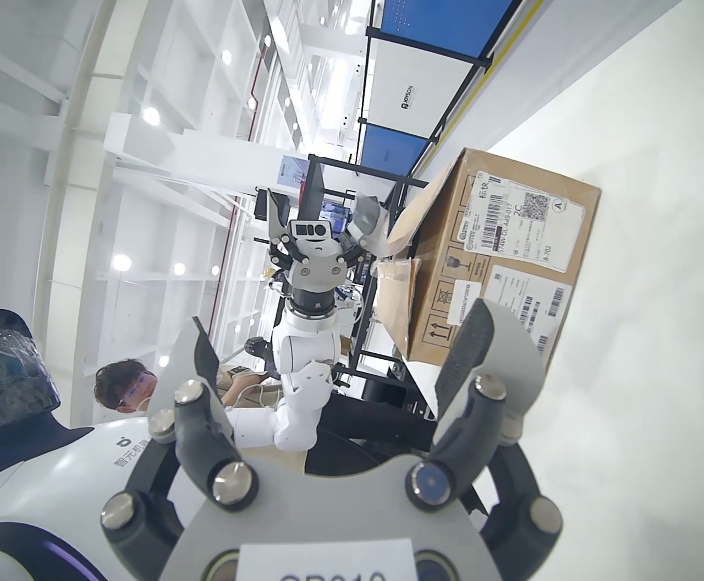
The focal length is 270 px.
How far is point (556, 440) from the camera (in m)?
0.26
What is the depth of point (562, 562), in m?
0.21
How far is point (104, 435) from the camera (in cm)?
39.1
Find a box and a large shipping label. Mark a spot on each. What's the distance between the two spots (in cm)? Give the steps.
Box: pixel (430, 287), depth ~ 30.1 cm
Large shipping label: pixel (521, 220), depth ~ 29.1 cm
Gap across the image ~ 12.6 cm
Depth gap = 30.1 - 29.1 = 1.0 cm
Total distance = sqrt(gap across the image**2 + depth gap**2) = sqrt(12.6**2 + 1.0**2) = 12.6 cm
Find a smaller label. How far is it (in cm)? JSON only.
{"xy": [521, 296], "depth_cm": 29.8}
